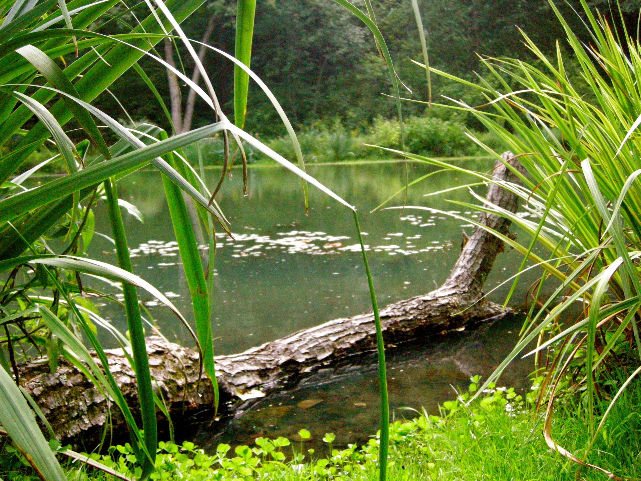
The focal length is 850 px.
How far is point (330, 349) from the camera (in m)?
3.939
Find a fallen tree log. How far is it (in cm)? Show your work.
Location: (277, 356)
Edge pixels: (51, 421), (489, 271)
Apparent span = sqrt((489 - 51)^2 + (421 - 271)^2) = 463 px
Real span: about 205.1 cm
Distance from the camera = focal length * real span / apparent span = 850 * 205.1 / 463 = 376.5 cm
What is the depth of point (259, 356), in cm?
376.9
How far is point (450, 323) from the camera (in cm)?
429.0
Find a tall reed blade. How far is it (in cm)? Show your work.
Location: (191, 266)
Edge pixels: (162, 130), (217, 409)
Apparent span = sqrt((217 - 162)^2 + (409 - 130)^2) = 284 px
Real span: about 69.7 cm
Distance from the camera = focal length * real span / apparent span = 850 * 69.7 / 284 = 208.6 cm
